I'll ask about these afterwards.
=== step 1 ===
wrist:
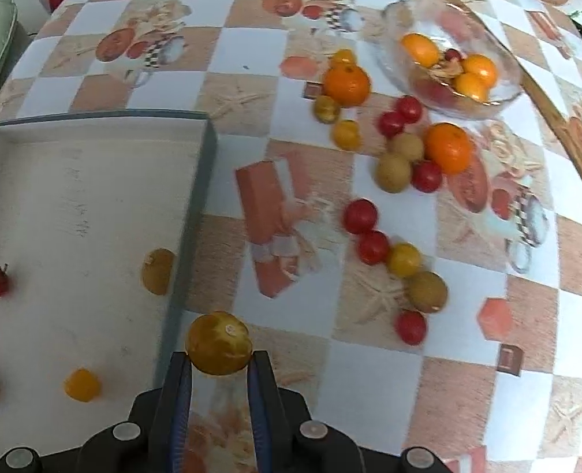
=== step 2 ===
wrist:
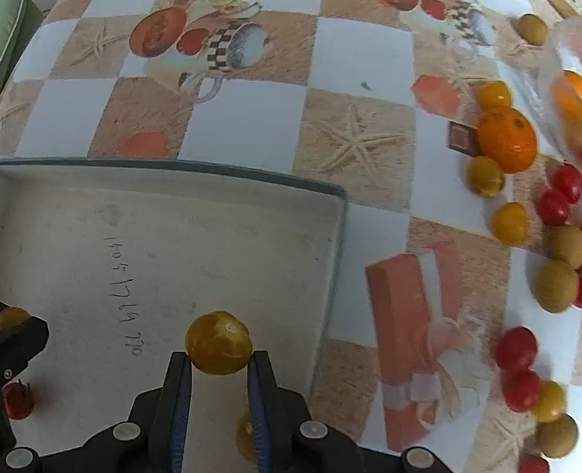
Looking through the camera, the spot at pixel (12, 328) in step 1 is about 19.9cm away.
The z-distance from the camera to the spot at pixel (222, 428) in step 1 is 19.2cm.
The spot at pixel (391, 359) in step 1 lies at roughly 21.0cm from the camera.
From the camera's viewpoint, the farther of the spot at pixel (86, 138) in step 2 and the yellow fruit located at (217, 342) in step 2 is the spot at pixel (86, 138) in step 2.
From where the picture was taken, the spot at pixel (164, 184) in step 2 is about 16.4cm away.
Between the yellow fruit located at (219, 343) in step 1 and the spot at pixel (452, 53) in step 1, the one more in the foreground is the yellow fruit located at (219, 343) in step 1.
